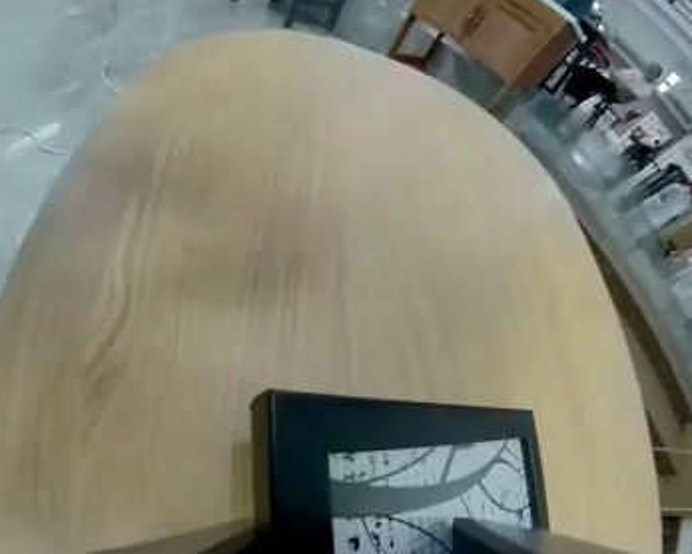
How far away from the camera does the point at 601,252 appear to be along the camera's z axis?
1.186 meters

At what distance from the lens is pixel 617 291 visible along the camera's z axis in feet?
3.841

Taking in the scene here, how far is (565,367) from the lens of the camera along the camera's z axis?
0.662 feet

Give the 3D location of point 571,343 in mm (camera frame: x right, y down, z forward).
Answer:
(199, 48, 223)

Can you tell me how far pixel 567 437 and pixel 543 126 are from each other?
74.50 inches

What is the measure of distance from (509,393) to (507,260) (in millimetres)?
123

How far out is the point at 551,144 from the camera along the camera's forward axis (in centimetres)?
147.2

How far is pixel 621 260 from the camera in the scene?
126.5 cm

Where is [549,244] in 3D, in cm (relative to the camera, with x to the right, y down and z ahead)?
(22.3, -4.7, 30.5)

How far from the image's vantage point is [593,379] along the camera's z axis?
8.40 inches

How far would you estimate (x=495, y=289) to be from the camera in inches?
8.36

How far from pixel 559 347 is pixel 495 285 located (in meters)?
0.080

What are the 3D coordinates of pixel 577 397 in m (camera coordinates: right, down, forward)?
(0.187, 0.086, 0.190)

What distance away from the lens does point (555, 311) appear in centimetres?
23.6

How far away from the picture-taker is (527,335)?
0.200m
